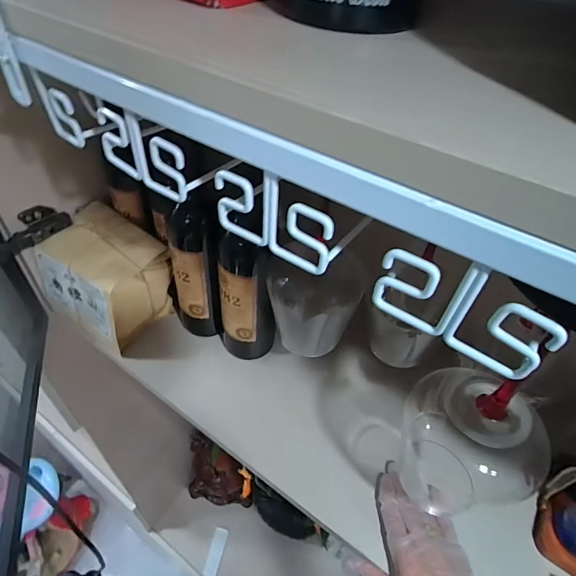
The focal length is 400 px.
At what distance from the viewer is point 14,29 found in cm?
25.0

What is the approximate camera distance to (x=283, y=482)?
1.480 feet

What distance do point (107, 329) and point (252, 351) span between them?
0.19m

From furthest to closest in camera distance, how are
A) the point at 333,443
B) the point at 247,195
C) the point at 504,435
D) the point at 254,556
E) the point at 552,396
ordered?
1. the point at 254,556
2. the point at 333,443
3. the point at 552,396
4. the point at 504,435
5. the point at 247,195

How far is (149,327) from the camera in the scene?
594 mm

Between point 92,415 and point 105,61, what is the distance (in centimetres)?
127.8

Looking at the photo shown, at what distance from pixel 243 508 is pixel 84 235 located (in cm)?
115.9

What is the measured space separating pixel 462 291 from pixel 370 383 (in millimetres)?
399

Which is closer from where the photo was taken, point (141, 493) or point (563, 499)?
point (563, 499)

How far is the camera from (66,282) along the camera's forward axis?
52.2 cm

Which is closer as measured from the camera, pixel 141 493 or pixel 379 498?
pixel 379 498

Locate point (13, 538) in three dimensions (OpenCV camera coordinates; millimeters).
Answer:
(-273, 250, 395)

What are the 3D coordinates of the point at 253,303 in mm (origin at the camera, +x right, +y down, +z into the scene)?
(-41, 18, 469)

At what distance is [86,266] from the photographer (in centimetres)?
49.9

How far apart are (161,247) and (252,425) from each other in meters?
0.26

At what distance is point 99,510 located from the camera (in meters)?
2.02

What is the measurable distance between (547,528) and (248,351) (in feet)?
1.26

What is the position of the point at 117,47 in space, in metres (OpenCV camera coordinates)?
(-0.126, -0.177, 0.292)

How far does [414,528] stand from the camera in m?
0.40

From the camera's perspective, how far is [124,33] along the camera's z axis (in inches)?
11.42

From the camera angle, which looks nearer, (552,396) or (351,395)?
(552,396)

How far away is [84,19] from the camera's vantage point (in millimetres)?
275

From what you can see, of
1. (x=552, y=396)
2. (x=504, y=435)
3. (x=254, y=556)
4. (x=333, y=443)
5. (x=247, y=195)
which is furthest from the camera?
(x=254, y=556)
